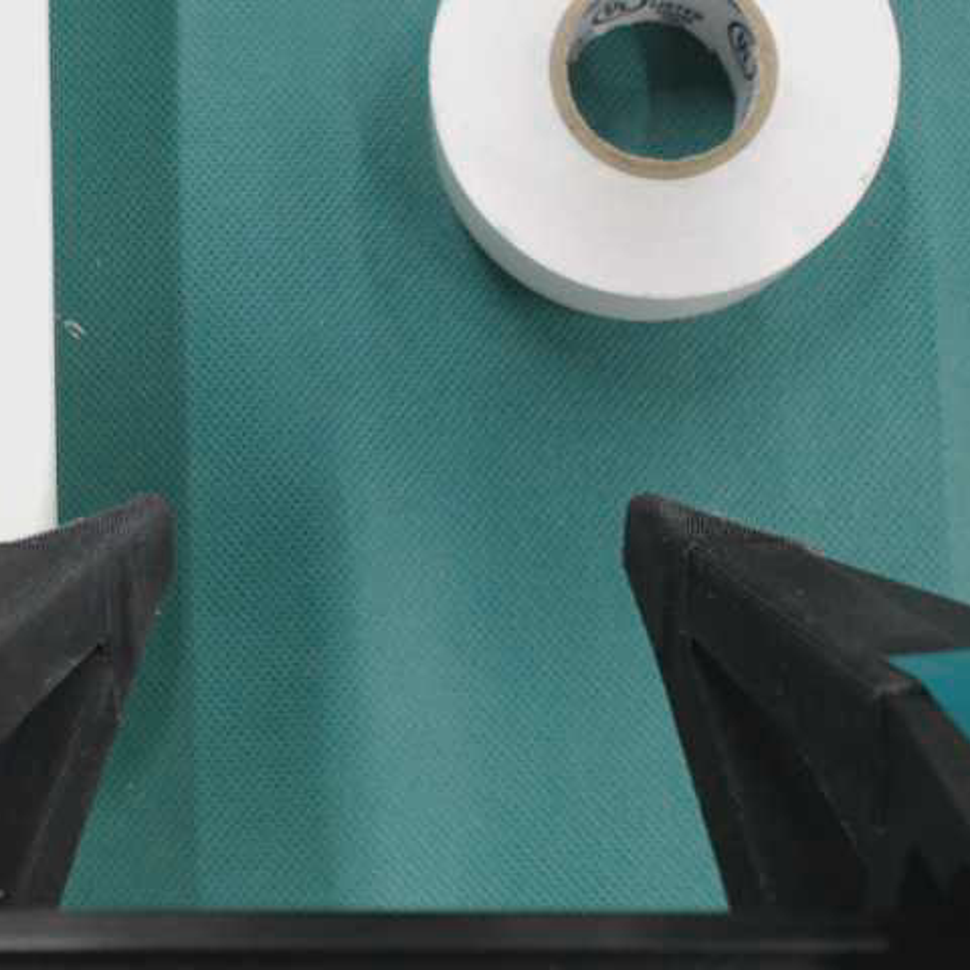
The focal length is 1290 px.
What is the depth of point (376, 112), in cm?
22.9
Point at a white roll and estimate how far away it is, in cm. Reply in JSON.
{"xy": [617, 233], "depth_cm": 20.7}
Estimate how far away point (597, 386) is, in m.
0.223
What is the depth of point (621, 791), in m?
0.217
